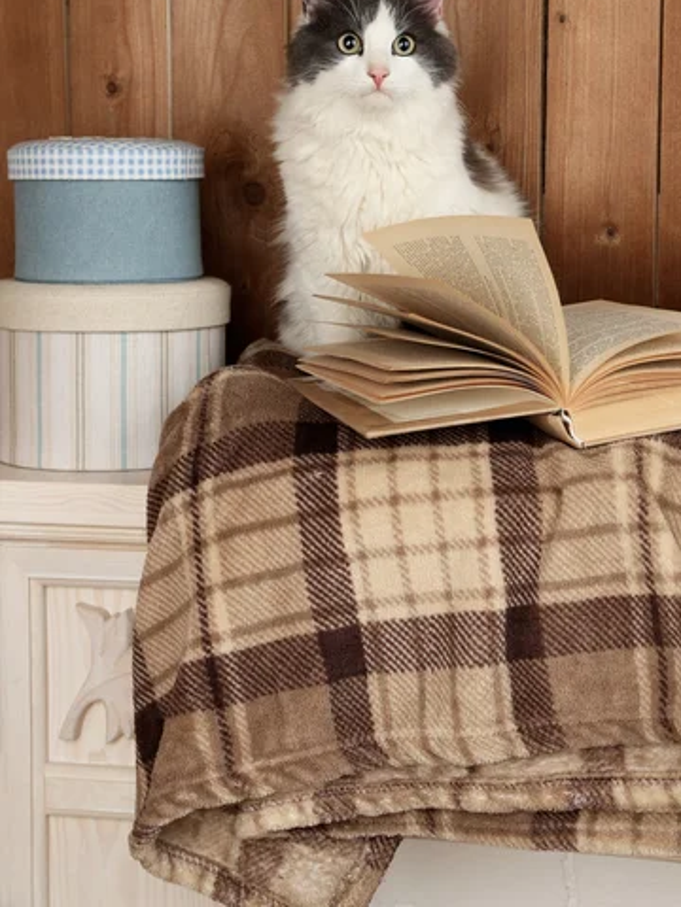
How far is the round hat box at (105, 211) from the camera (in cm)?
124.8
